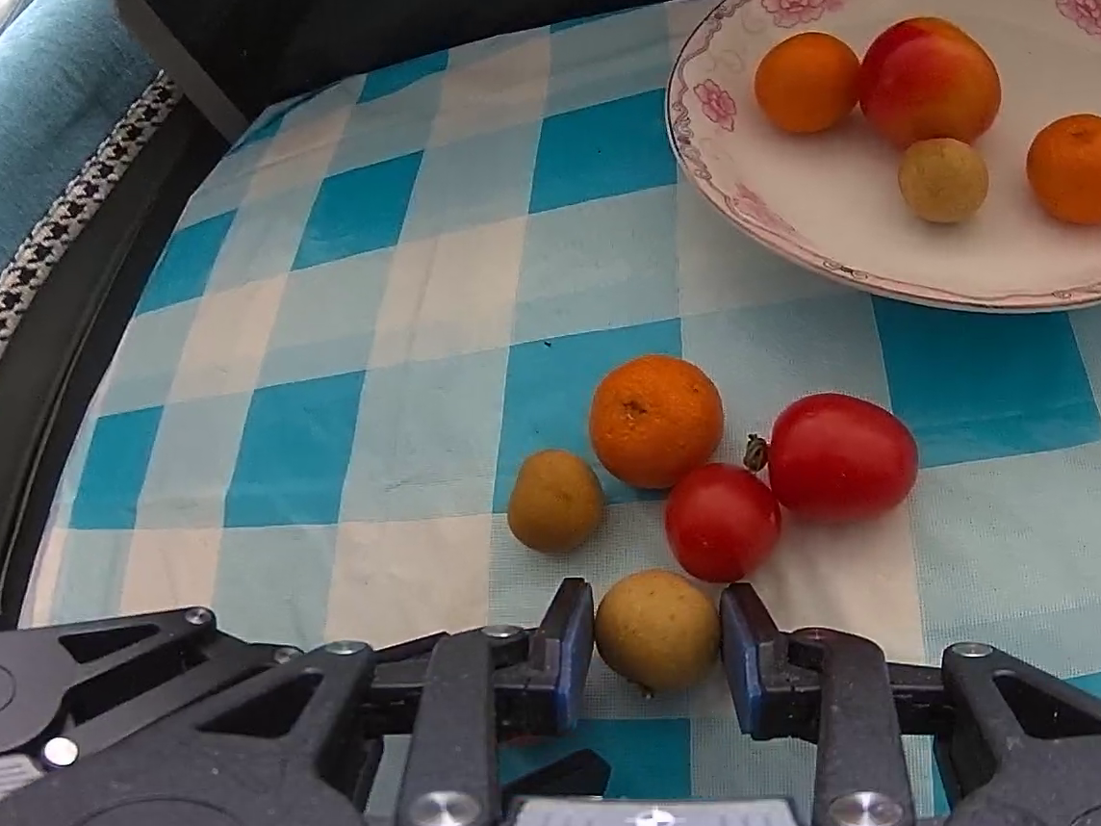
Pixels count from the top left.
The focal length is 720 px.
Operator: Hit the checked cloth at (x=311, y=380) from its left side, as seen in the image: would it move toward the picture's middle?
Robot: yes
Operator: Assuming x increases rightward, does the plate at (x=956, y=265) have a larger x-coordinate than the image's centre pixel?
Robot: yes
